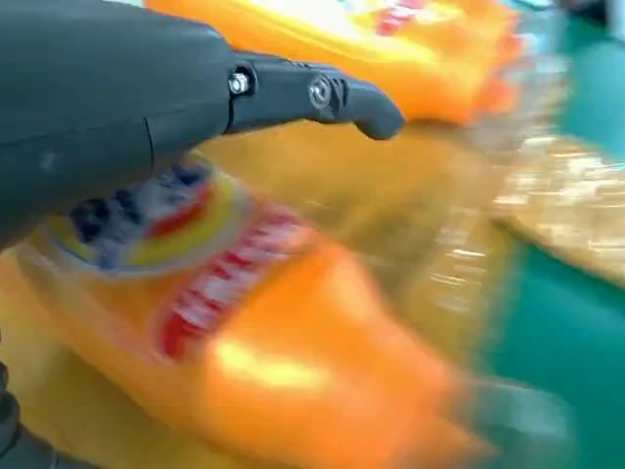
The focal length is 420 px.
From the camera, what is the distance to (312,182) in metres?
0.209

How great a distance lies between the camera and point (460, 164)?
238mm

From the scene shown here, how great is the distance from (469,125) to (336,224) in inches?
4.79

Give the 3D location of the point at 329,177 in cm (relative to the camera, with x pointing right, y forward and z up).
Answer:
(0.8, 21.3, 2.9)

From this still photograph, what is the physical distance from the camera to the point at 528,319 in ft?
0.608

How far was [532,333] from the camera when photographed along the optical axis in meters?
0.181

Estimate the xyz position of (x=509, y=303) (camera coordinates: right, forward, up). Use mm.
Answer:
(85, 188, -30)

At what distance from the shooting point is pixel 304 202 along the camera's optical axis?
20.0cm

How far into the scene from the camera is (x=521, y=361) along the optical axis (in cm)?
17.2

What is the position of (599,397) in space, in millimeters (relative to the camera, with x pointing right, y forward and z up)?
(111, 169, -63)

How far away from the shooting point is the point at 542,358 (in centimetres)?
17.5

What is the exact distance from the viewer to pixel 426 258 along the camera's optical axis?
0.194m

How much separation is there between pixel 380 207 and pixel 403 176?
0.092 ft

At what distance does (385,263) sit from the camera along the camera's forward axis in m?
0.188
